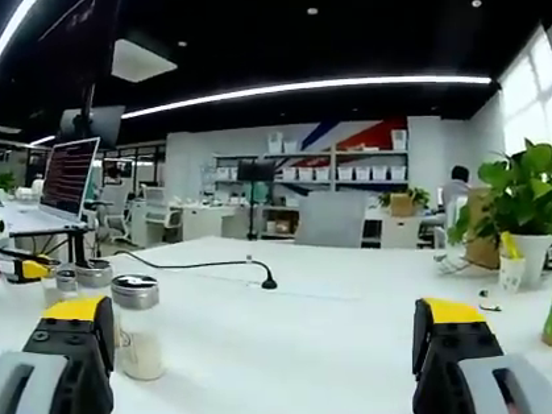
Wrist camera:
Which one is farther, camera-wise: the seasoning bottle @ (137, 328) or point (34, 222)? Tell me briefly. Of the seasoning bottle @ (137, 328) and point (34, 222), the camera is farther from point (34, 222).
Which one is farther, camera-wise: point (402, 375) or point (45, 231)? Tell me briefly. Of point (402, 375) and point (45, 231), the camera is farther from point (45, 231).
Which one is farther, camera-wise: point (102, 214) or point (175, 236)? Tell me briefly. Of point (102, 214) and point (175, 236), the camera is farther from point (175, 236).
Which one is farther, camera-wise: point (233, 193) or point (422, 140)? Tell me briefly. Of point (233, 193) and point (422, 140), the camera is farther from point (233, 193).
